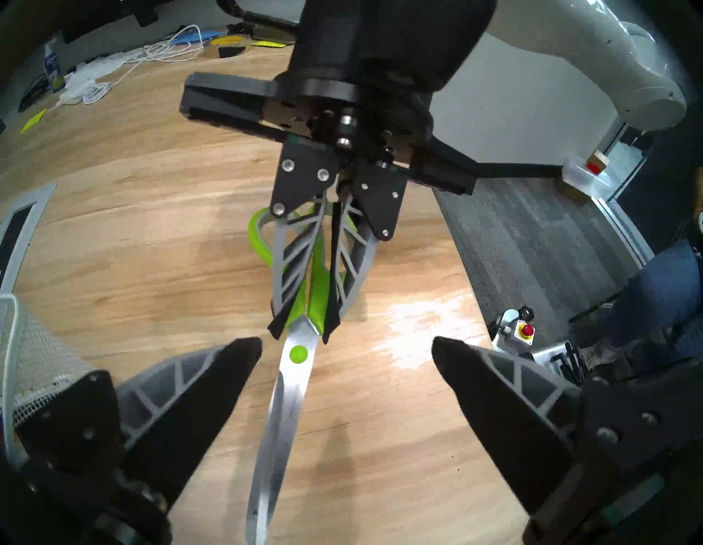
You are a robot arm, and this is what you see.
Input: Kindly provide the distance between the point at (590, 312) and the scissors at (292, 380). [centimeters] Just the number.
Output: 152.3
Input: How much is the distance from the point at (523, 331) to the point at (217, 242), in centimeters? Just the number.
Output: 97.1
Input: Could you tell me how far apart the point at (324, 468) and the point at (433, 284) really are, in centimeters? Just the number.
Output: 17.2
Input: From the viewpoint of this shot, is the scissors at (292, 380) under 6 centimeters away? Return a boolean.
Output: false
Input: How far does the camera sit from the point at (506, 152), in centimeters? Just the number.
Output: 143.5
Input: what depth is the point at (161, 203) at
[centimeters] Just the number.
Output: 27.0
Input: depth from camera for the point at (590, 312)
[centimeters] Just the number.
Output: 109.9
Input: Between the point at (523, 331) and the point at (433, 284), which is nearer the lens?
Output: point at (433, 284)
